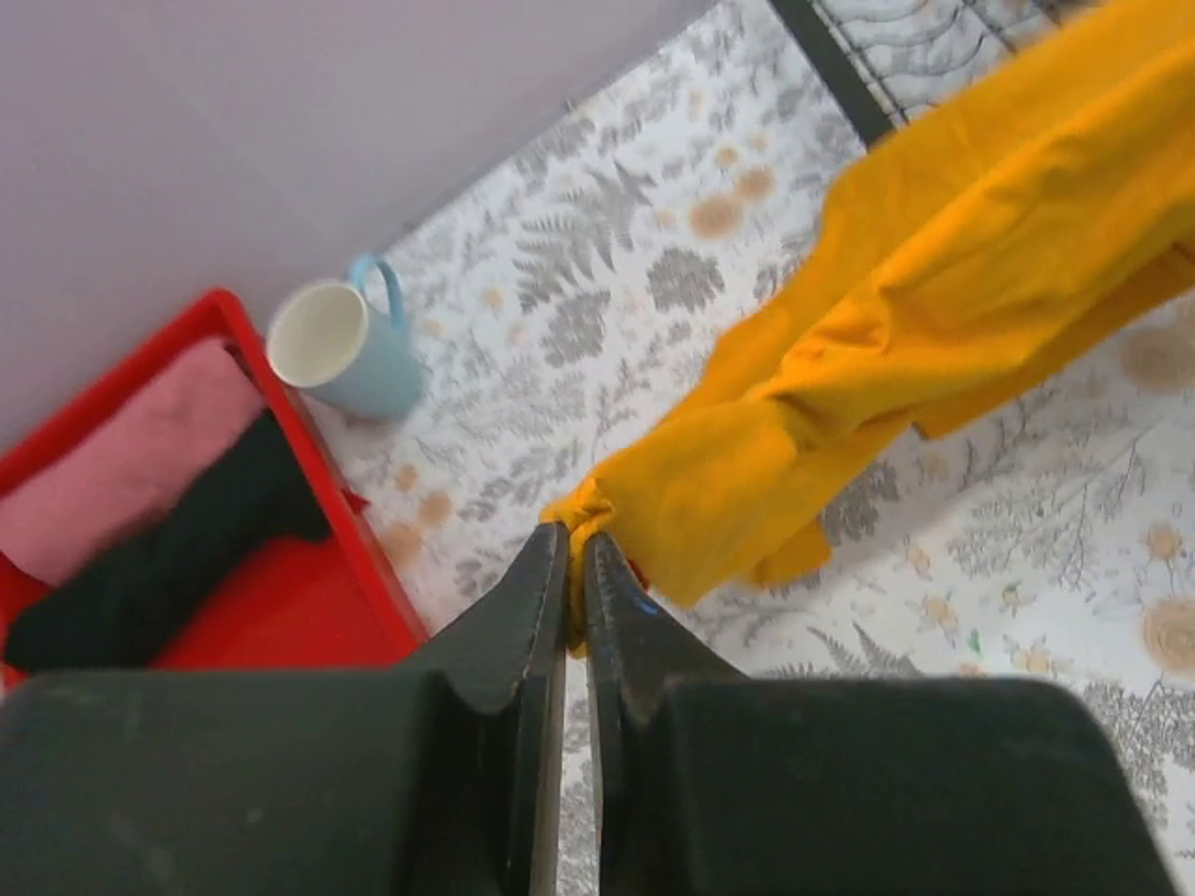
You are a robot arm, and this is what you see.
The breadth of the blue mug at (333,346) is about 0.104 metres.
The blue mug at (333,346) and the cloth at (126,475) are 0.204 metres apart.
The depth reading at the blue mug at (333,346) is 0.569 metres.
